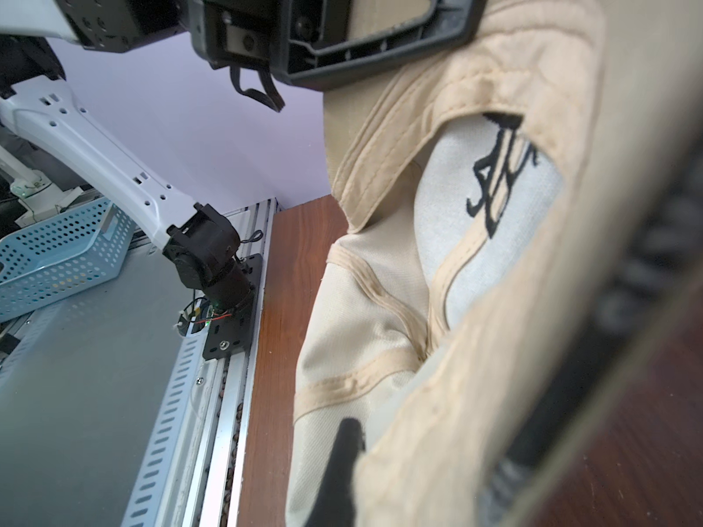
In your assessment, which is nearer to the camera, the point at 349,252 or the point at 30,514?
the point at 349,252

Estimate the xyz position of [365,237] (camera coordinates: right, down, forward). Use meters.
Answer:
(0.009, -0.015, 0.184)

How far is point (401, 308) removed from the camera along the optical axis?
17.4 centimetres

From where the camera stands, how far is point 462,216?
0.415ft

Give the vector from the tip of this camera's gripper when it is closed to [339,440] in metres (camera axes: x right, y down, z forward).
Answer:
(-0.004, -0.006, -0.015)

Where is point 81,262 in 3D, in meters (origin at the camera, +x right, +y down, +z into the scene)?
(-0.598, -0.002, 0.653)

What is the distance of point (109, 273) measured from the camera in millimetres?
683

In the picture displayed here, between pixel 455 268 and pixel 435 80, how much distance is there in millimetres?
71

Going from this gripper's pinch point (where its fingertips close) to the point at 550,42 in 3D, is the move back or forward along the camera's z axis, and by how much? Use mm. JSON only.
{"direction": "back", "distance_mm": 19}

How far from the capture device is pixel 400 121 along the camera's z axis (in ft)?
0.433

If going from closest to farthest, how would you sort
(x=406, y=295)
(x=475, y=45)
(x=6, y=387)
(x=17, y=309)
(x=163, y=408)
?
(x=475, y=45) < (x=406, y=295) < (x=163, y=408) < (x=6, y=387) < (x=17, y=309)

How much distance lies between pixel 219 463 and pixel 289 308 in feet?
0.663

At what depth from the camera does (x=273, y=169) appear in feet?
2.236

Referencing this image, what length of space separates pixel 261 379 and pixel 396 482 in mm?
357

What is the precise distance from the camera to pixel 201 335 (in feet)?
1.558

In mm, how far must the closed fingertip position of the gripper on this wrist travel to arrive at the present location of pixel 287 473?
262

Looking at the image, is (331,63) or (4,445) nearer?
(331,63)

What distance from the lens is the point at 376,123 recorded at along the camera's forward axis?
138mm

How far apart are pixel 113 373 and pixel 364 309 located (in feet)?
1.685

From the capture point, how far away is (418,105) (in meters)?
0.124

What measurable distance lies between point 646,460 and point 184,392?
0.495 meters

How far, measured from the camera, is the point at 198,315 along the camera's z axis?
1.608 feet

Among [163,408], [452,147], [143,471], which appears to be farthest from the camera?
[163,408]

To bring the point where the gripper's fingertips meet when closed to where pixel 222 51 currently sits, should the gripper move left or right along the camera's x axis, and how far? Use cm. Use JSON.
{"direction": "left", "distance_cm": 5.7}

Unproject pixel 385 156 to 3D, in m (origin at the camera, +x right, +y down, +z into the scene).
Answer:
(0.017, -0.049, 0.146)

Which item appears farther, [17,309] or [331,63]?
[17,309]

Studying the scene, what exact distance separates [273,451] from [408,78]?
0.345 m
